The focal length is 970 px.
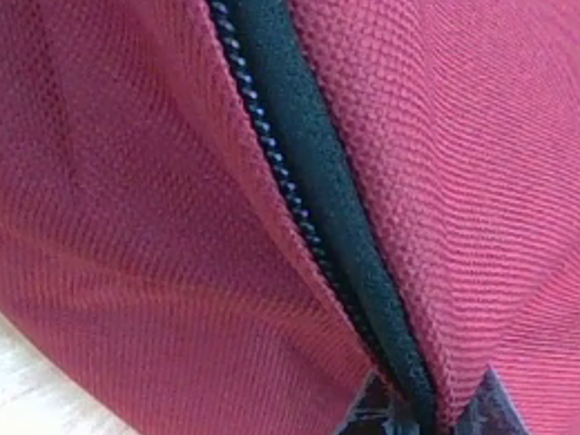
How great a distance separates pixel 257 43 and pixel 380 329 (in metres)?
0.037

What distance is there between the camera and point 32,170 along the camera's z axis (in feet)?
0.563

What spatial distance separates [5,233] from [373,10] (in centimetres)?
9.2

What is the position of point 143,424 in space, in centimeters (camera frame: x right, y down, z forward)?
(-2.8, 4.1, 19.5)

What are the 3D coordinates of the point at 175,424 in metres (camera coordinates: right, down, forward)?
(-0.022, 0.041, 0.193)

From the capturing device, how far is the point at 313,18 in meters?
0.108

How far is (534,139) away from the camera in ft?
0.723

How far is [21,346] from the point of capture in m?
0.199

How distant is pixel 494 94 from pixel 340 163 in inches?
4.25

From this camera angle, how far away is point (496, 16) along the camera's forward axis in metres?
0.213

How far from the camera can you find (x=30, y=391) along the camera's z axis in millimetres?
201

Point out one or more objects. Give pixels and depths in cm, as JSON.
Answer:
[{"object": "bag", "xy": [554, 3], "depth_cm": 22.5}]

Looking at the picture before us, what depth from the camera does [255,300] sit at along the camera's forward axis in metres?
0.169

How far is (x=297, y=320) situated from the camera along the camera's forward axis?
0.547 ft

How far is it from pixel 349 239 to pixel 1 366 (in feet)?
0.352
